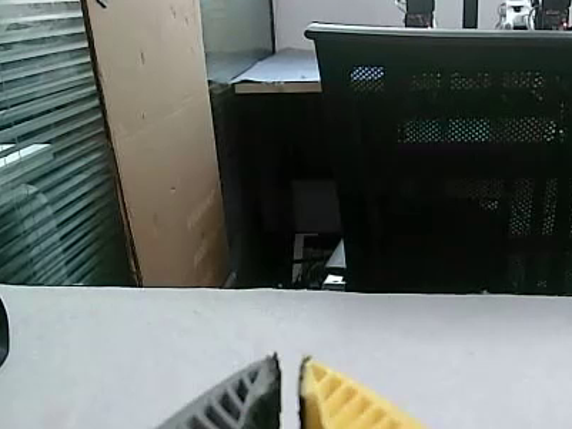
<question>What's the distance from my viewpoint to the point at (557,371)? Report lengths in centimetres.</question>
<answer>About 37.8 cm</answer>
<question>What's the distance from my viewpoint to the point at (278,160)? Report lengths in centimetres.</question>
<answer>About 160.4 cm</answer>
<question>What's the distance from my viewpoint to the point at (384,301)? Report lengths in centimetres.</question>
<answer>About 44.5 cm</answer>
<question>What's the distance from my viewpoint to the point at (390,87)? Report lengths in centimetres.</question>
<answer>About 61.8 cm</answer>
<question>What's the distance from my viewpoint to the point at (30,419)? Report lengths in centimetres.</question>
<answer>About 35.9 cm</answer>
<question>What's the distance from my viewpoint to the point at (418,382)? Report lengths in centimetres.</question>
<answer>About 36.9 cm</answer>
